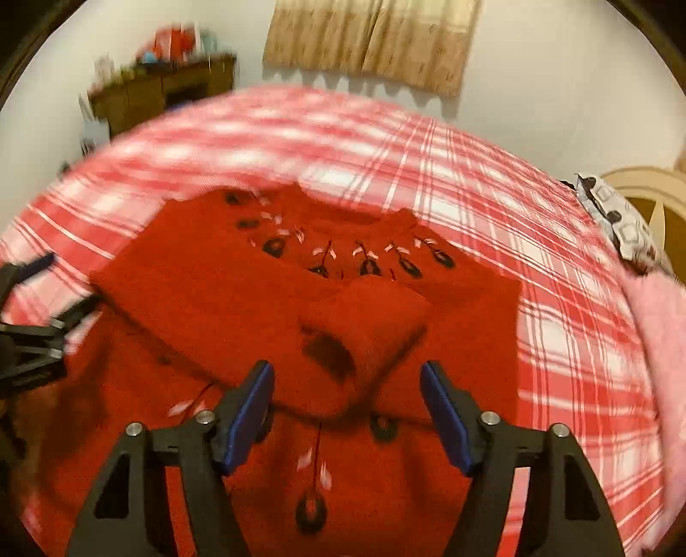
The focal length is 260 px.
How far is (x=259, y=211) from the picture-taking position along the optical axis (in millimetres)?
276

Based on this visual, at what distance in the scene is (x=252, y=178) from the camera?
0.327m

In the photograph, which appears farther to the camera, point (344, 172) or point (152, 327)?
point (344, 172)

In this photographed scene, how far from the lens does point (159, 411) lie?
13.1 centimetres

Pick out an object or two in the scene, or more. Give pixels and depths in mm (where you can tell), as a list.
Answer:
- small red sweater (240, 300): 193 mm
- pink cloth (660, 342)
- patterned pillow (618, 223)
- folded sleeve cuff (365, 338): 155 mm

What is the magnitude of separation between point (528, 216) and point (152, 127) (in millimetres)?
982

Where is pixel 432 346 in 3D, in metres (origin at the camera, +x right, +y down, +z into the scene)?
(0.066, 0.040, 0.189)

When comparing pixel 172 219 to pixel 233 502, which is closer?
pixel 233 502

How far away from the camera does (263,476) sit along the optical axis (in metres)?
0.125

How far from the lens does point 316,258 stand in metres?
0.238

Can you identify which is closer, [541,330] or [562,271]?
[541,330]

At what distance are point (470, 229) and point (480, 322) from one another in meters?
0.179

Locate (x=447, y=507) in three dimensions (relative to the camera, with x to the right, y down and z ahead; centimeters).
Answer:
(6.8, 14.2, 12.2)

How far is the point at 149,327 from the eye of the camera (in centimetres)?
15.6

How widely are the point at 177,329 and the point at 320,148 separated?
401mm

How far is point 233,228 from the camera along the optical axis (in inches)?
9.87

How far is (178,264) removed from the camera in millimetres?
202

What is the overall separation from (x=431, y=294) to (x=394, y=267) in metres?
0.044
